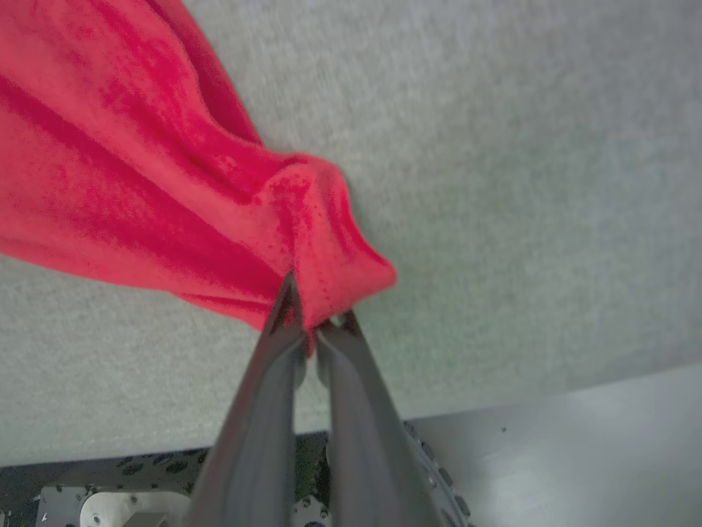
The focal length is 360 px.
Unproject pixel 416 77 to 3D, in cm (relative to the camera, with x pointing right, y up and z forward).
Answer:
(1.7, 4.9, 9.5)

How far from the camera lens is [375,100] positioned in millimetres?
96

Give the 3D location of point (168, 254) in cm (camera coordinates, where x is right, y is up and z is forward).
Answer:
(-5.3, 0.3, 9.8)

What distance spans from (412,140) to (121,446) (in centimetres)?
15.1

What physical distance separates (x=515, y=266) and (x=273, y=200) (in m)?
0.072

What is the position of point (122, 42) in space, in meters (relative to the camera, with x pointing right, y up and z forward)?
(-0.061, 0.059, 0.086)

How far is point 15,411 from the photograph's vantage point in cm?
12.0

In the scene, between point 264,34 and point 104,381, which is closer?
point 264,34

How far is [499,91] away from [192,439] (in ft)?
0.491

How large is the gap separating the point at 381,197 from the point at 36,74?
102 millimetres

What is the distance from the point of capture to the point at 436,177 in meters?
0.103

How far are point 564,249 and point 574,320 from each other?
0.073 ft

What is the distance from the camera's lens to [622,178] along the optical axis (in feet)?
0.339

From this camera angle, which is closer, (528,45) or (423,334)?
(528,45)

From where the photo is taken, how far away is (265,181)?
0.094 m

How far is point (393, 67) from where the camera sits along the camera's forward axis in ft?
0.310

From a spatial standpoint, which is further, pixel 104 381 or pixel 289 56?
pixel 104 381

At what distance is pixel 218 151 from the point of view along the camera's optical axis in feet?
0.300

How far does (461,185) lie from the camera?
0.340 ft

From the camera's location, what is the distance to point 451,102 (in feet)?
0.320

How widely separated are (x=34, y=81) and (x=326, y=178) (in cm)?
8.6
